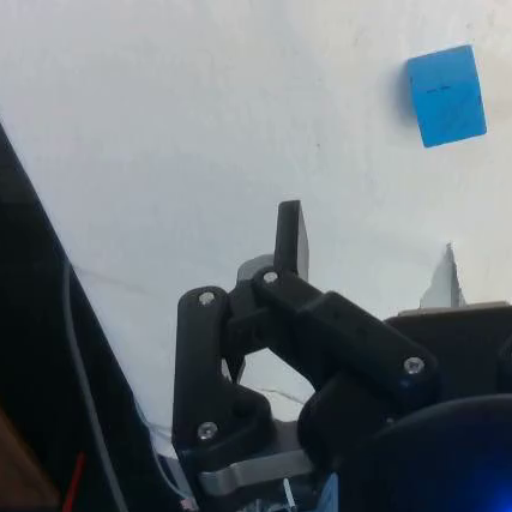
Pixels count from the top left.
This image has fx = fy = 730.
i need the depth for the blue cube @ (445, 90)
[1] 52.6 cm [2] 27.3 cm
[1] 52.6 cm
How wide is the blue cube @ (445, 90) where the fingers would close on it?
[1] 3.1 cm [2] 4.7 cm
[2] 4.7 cm
